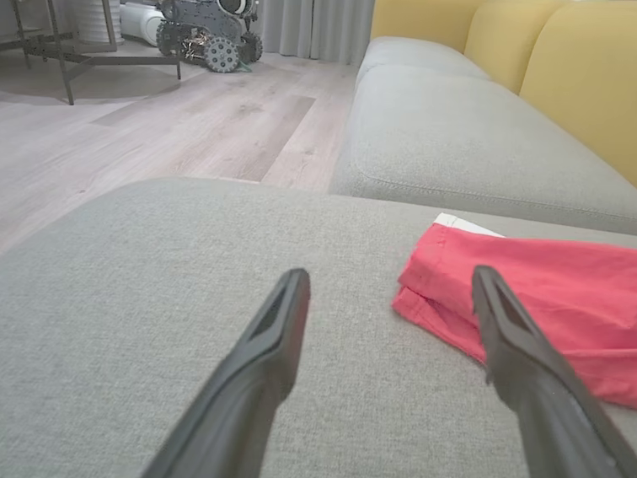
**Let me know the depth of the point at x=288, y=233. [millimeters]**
376

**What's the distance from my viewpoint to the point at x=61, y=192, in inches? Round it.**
46

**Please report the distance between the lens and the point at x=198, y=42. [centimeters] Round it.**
264

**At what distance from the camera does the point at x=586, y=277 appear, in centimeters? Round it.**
28

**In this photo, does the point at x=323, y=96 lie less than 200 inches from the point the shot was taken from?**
yes

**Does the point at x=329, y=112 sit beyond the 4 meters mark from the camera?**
no

